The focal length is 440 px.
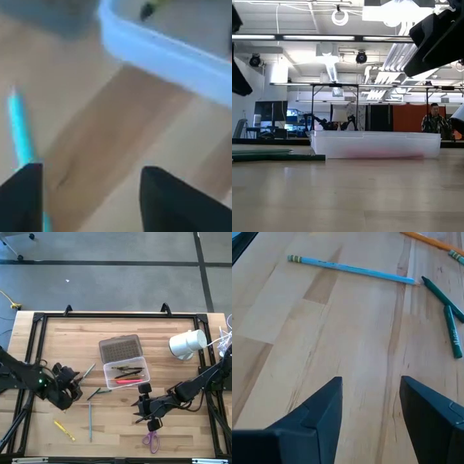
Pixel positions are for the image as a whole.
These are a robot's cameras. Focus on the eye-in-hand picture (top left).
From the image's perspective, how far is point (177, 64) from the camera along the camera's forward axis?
0.233 metres

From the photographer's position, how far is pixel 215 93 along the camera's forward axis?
241mm

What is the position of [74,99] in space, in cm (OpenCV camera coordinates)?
(-2.4, -1.0, 24.8)

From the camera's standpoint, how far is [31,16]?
276mm

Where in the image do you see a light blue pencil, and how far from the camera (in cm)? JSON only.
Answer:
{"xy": [23, 139], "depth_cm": 22.9}

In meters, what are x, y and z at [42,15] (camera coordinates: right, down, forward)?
(-0.047, -0.064, 0.275)

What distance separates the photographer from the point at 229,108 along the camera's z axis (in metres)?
0.254

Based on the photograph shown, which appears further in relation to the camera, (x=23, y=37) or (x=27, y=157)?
(x=23, y=37)

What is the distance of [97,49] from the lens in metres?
0.267

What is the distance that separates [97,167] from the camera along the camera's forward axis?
0.227 meters

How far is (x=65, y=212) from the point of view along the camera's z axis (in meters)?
0.214

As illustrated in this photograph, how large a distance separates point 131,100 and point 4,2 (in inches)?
4.20

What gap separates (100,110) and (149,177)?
145 mm

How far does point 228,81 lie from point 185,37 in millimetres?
60

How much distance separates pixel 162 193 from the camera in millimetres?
92

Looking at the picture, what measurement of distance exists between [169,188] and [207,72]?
14.3 cm

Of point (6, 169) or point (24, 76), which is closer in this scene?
point (6, 169)
